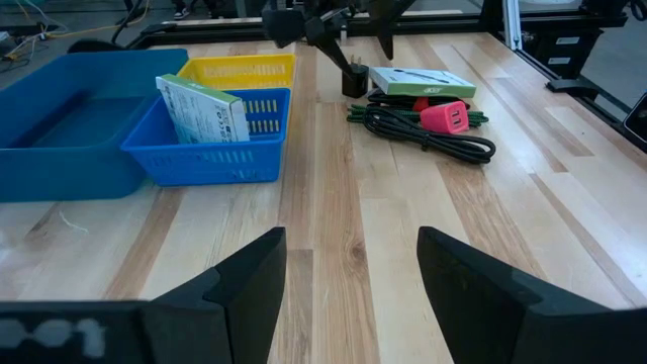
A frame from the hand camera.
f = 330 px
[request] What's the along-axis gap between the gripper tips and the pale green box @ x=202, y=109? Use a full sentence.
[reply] The gripper's remaining advance to be level with the pale green box @ x=202, y=109 is 22.7 cm.
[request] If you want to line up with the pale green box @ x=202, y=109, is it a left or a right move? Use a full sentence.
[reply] To center on the pale green box @ x=202, y=109, the arm must translate left.
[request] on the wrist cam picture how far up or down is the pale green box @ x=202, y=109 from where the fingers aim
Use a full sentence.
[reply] In the tool frame, the pale green box @ x=202, y=109's up/down displacement from the approach line is 1.6 cm up.
